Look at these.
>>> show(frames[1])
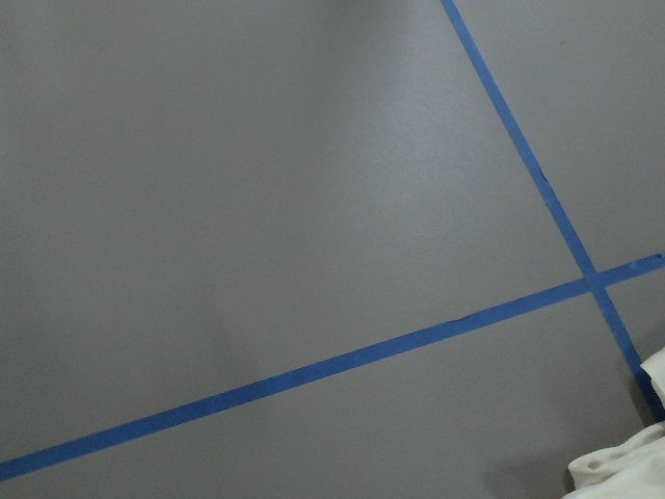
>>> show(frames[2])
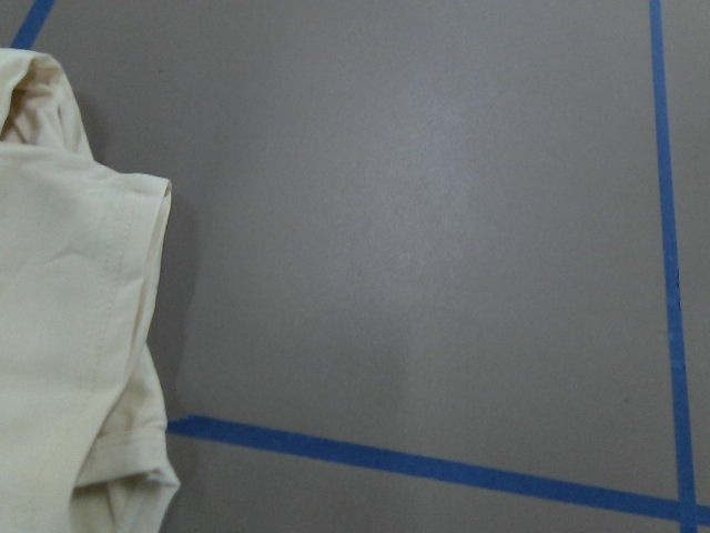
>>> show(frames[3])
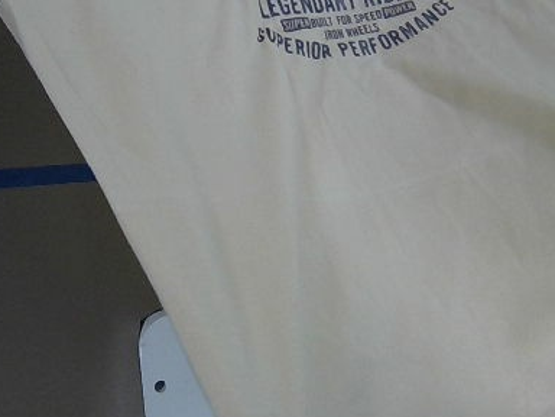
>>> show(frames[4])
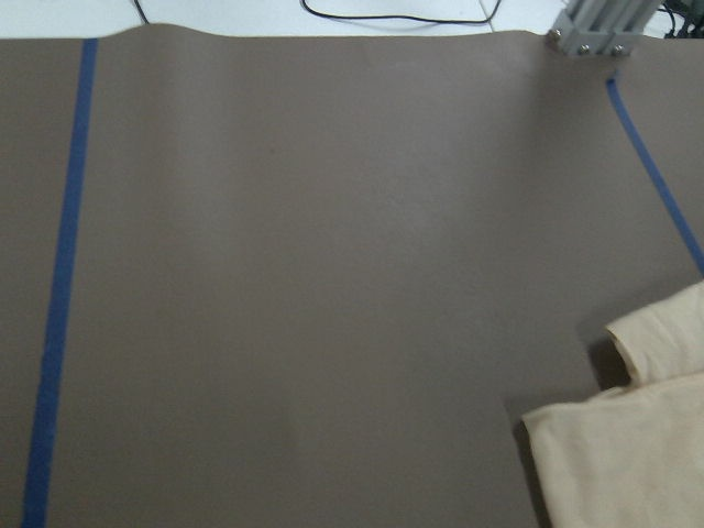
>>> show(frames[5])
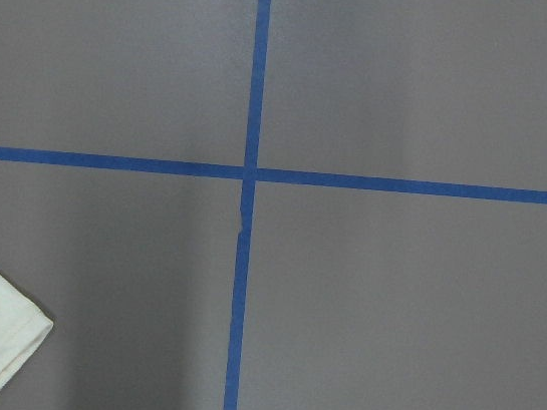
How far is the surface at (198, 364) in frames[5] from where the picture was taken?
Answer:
34.4 cm
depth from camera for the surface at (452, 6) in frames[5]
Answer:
37.0 cm
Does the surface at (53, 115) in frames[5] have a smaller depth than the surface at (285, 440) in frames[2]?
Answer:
no
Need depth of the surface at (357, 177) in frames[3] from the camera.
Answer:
31.6 cm
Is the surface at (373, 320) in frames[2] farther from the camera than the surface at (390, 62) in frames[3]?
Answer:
no
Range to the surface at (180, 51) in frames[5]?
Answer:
35.9 cm
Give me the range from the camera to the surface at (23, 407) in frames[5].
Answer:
33.8 cm
